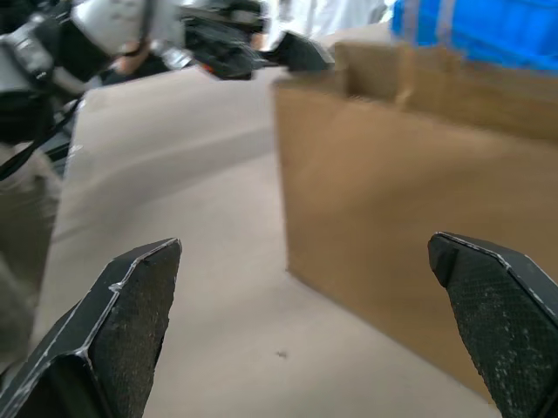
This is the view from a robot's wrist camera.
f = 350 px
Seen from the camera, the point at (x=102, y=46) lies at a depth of 12.1 inches.
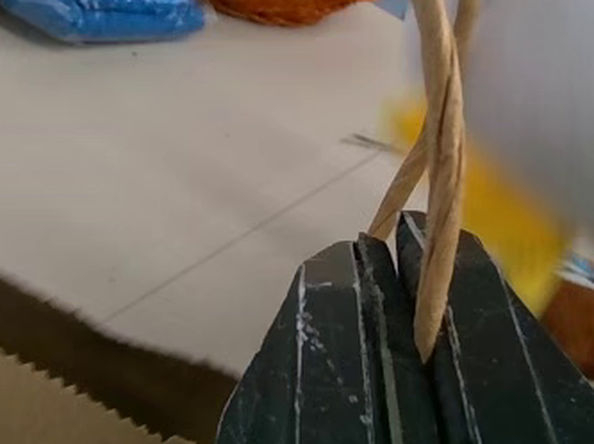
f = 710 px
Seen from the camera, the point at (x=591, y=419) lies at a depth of 2.4 inches.
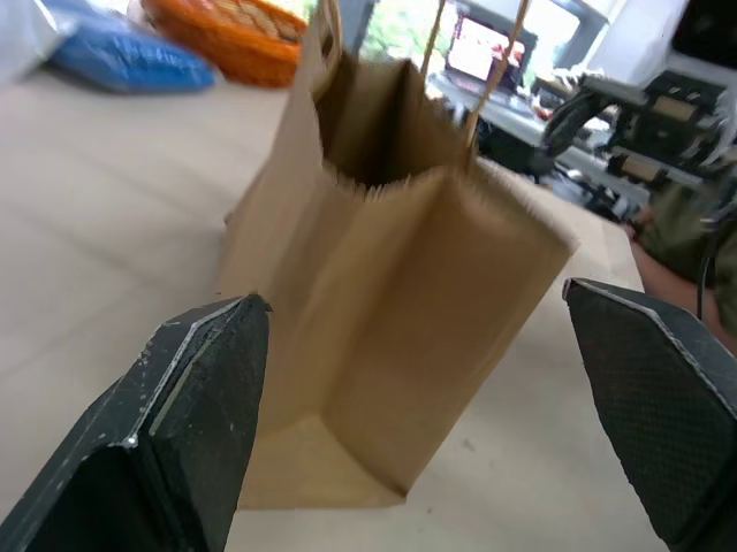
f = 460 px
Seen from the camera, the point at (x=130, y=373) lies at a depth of 2.4 inches.
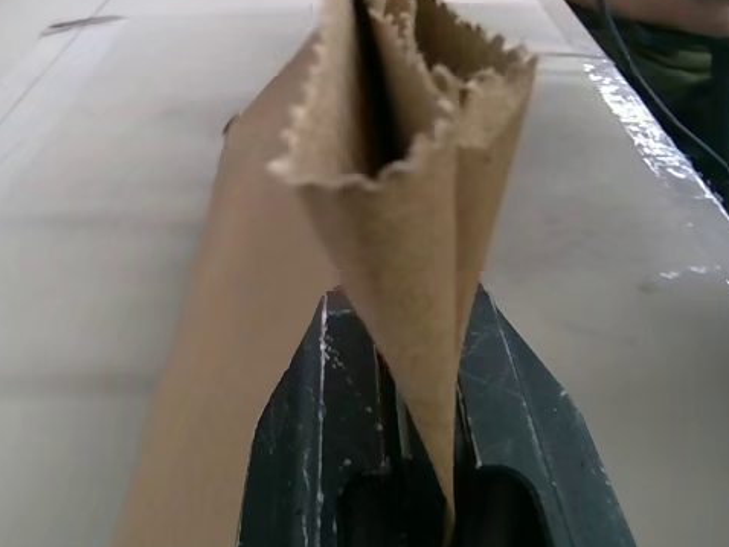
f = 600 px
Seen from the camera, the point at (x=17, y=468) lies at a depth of 6.7 inches.
